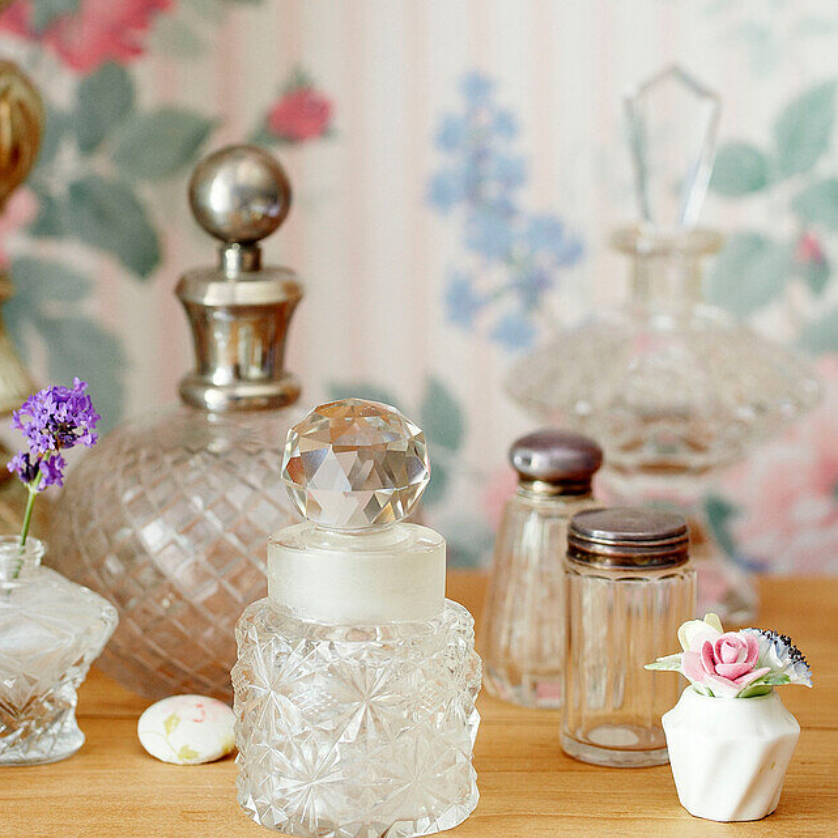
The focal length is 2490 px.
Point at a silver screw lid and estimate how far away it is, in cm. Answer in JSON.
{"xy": [239, 285], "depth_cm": 75.4}
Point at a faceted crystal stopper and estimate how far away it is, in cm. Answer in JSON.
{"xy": [672, 147], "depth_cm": 95.9}
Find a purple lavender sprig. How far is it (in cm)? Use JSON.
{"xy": [51, 438], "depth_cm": 69.3}
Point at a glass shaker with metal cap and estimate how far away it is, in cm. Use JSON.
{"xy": [534, 568], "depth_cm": 76.3}
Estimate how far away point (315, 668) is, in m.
0.659
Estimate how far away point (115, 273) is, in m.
0.955
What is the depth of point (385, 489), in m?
0.661
